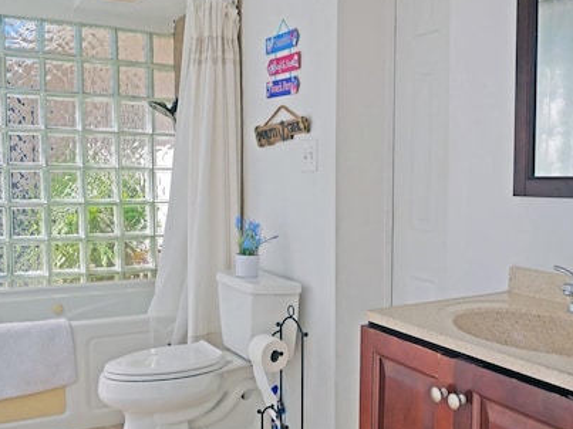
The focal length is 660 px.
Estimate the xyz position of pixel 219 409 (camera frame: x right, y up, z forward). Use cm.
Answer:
(-28, -82, 274)

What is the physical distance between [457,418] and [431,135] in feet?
4.49

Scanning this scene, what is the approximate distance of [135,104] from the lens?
3966mm

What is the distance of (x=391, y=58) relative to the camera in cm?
256

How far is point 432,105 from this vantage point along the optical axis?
93.4 inches

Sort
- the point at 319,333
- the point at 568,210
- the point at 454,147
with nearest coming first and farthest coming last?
the point at 568,210 < the point at 454,147 < the point at 319,333

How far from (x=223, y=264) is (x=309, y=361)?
67 cm

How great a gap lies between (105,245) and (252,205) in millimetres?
1145

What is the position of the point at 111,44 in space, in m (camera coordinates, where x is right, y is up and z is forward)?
(-1.00, 0.97, 3.92)

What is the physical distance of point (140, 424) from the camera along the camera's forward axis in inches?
101

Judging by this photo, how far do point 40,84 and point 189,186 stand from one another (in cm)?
120

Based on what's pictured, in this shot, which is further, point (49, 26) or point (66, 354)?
point (49, 26)

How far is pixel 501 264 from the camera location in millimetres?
1738

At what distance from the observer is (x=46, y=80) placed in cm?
374

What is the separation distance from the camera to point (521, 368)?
1075 mm

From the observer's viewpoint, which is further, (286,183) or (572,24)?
(286,183)

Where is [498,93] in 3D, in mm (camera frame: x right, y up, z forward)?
(570, 327, 1749)

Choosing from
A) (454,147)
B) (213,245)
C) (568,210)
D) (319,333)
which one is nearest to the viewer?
(568,210)

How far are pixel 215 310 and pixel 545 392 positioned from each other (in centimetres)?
224

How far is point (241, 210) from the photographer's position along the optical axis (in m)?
3.28

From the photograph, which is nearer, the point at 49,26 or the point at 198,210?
the point at 198,210

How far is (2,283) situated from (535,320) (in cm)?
304

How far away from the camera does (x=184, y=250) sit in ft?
10.7
